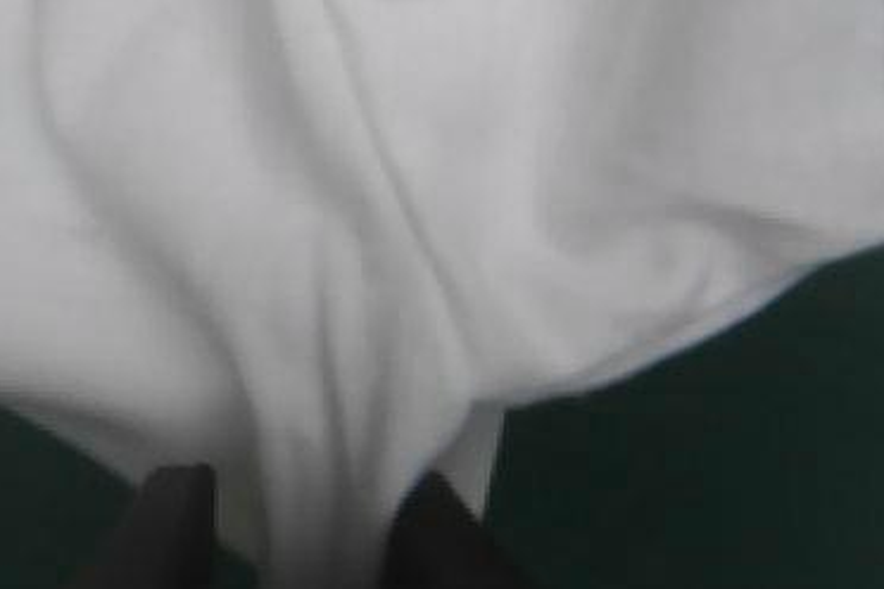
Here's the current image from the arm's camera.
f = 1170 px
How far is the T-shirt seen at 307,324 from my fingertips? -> 0.9 in.
